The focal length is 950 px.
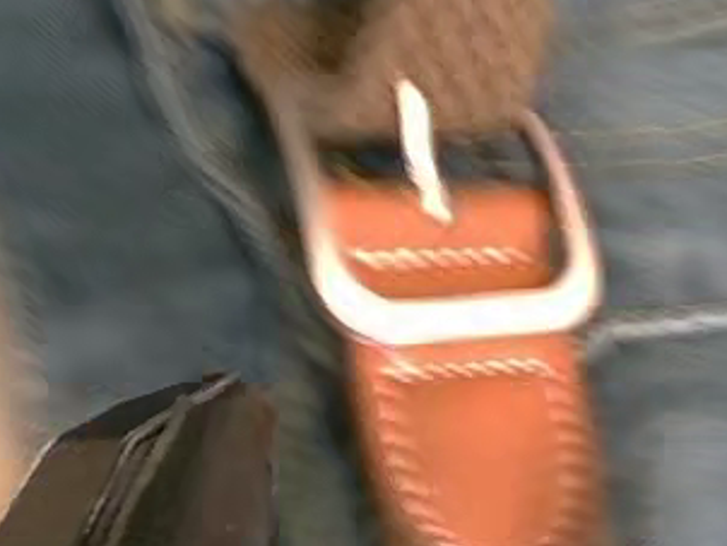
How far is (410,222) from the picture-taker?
0.458ft

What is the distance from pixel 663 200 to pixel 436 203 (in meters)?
0.06

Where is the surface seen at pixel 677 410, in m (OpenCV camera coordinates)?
(0.052, 0.023, 0.153)

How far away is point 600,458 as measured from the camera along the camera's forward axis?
0.479 ft

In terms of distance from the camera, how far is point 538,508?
12.8cm

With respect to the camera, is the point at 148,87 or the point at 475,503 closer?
the point at 475,503

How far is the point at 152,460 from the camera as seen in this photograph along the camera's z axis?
0.07 metres

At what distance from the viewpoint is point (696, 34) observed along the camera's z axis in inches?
8.02

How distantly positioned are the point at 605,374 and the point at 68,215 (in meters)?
0.09

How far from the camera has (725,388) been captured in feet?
0.52

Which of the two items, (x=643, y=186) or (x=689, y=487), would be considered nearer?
(x=689, y=487)

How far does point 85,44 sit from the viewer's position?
162 mm

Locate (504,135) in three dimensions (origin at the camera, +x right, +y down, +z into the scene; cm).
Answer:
(2.2, -2.1, 15.0)

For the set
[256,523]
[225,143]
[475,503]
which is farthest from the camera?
[225,143]

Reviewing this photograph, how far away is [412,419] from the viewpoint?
130 millimetres

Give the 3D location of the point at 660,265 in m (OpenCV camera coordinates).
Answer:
(0.053, -0.001, 0.166)

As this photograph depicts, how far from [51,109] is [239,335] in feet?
0.15

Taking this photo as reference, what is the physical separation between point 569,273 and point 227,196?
5.3 centimetres

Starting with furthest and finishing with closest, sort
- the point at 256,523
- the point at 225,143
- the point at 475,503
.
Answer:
the point at 225,143
the point at 475,503
the point at 256,523

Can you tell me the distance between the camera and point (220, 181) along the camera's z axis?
0.495ft
